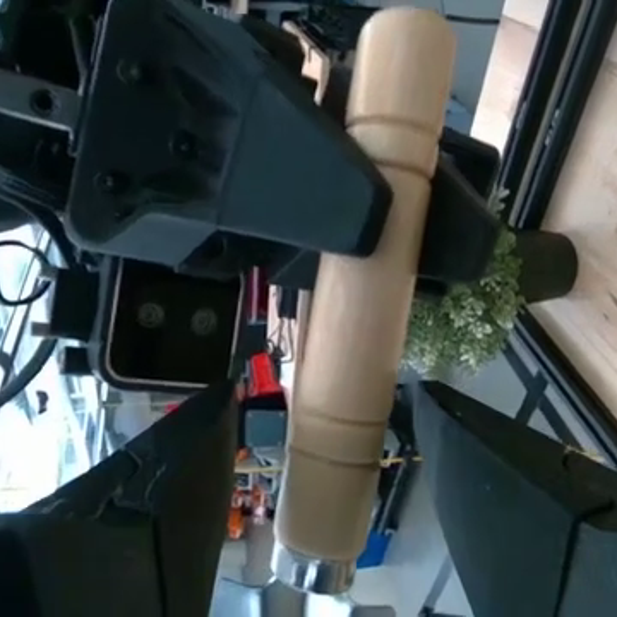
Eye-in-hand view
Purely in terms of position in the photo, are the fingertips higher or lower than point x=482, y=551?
higher
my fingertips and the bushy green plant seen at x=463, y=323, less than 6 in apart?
nope
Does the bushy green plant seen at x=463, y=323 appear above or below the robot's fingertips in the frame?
above
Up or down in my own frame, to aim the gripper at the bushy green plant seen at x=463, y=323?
down
